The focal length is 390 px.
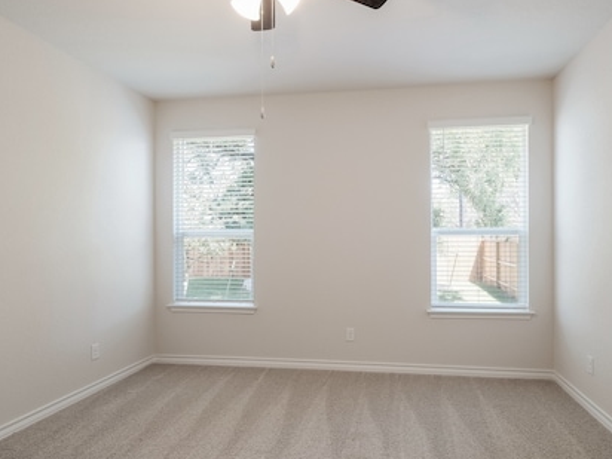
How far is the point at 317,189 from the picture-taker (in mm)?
3591

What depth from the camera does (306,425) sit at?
2.49 metres

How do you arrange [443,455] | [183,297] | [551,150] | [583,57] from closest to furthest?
[443,455] → [583,57] → [551,150] → [183,297]

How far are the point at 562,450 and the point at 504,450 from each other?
1.06 ft

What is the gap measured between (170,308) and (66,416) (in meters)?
1.28

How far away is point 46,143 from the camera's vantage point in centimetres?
286

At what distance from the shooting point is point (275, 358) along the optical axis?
12.0 feet

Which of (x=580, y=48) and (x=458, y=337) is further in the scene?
(x=458, y=337)

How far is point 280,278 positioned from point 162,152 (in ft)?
5.54

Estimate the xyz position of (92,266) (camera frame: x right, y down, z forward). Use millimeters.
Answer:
(-1640, 297, 3222)

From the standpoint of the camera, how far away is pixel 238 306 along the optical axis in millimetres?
3753

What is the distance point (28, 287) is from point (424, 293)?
2913mm

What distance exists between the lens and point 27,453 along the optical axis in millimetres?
2312

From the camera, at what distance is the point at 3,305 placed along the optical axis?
100 inches

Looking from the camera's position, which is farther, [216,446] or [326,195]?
[326,195]

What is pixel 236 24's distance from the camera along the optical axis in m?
2.53

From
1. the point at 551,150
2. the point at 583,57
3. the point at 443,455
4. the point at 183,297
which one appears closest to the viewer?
the point at 443,455

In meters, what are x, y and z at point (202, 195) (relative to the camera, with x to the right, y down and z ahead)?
(-0.97, -0.32, 3.90)

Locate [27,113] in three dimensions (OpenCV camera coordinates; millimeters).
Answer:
(-1772, -740, 2728)

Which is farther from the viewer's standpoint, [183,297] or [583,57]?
[183,297]

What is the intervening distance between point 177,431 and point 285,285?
151 cm

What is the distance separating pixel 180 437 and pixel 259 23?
2.35 meters

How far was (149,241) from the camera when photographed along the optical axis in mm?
3910
